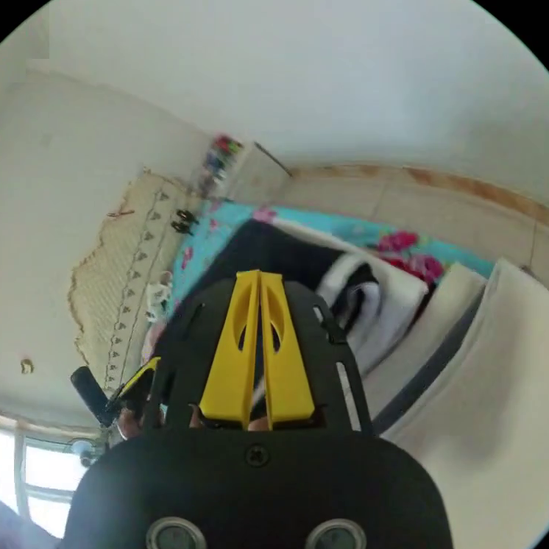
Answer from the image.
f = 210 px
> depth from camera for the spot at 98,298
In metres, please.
Somewhere near 1.467 m.
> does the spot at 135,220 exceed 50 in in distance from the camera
yes
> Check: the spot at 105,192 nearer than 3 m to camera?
yes
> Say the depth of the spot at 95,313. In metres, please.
1.463 m.
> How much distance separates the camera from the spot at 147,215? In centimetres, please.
156.4 cm.
